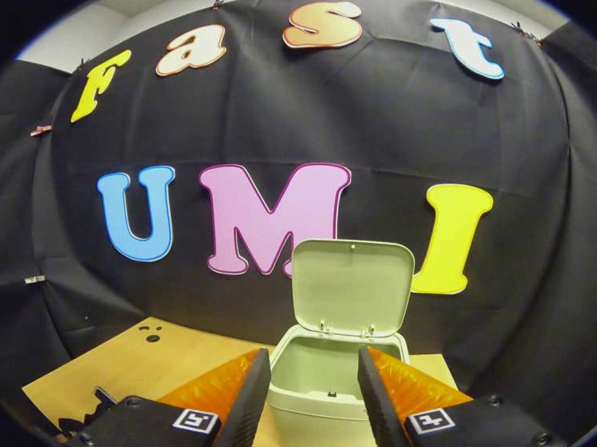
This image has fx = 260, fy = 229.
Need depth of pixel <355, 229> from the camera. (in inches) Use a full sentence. The range from the camera to pixel <355, 229> is 21 inches.
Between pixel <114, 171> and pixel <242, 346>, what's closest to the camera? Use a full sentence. Between pixel <114, 171> and pixel <242, 346>, the one more in the foreground is pixel <114, 171>.
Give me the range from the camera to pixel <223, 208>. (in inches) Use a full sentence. Pixel <223, 208> appears at a camera distance of 23 inches.
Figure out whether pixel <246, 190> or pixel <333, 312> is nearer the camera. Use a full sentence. Of pixel <333, 312> and pixel <246, 190>, the lower depth value goes to pixel <333, 312>.
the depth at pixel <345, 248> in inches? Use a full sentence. The camera is separated from pixel <345, 248> by 15 inches.
